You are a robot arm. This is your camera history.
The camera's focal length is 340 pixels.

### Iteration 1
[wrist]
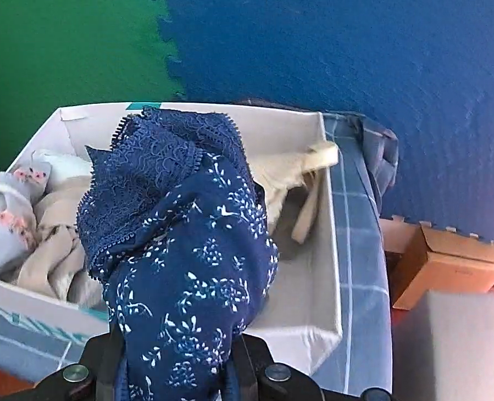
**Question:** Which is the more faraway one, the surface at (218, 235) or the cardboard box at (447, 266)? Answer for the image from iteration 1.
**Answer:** cardboard box at (447, 266)


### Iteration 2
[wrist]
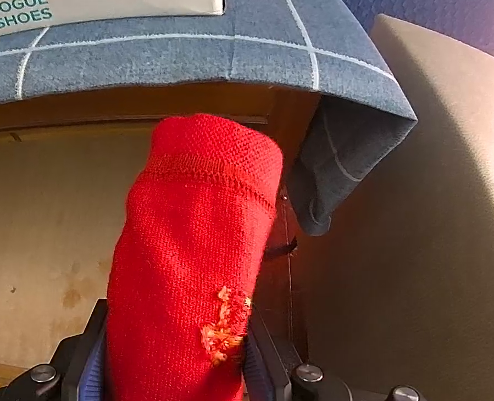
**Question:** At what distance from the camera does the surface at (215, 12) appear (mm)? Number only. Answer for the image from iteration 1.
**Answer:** 393

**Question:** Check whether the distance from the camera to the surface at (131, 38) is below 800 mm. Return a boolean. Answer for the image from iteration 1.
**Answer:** true

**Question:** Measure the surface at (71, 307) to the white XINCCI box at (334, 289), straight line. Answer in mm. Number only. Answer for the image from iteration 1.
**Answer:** 158

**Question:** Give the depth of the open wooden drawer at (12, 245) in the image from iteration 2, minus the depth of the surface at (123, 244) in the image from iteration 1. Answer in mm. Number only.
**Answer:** 190

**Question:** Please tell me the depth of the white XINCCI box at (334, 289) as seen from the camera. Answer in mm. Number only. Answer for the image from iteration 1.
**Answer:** 192

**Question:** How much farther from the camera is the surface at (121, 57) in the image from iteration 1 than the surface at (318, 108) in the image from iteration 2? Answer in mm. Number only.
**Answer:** 236

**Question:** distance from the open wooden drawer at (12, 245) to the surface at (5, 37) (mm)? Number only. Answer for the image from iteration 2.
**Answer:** 235

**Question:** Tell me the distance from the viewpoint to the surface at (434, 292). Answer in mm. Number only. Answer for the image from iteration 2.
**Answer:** 194

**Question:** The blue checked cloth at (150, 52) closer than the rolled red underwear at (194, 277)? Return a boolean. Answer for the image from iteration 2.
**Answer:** false

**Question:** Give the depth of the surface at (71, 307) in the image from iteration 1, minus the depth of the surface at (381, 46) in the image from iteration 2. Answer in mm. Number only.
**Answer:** -85

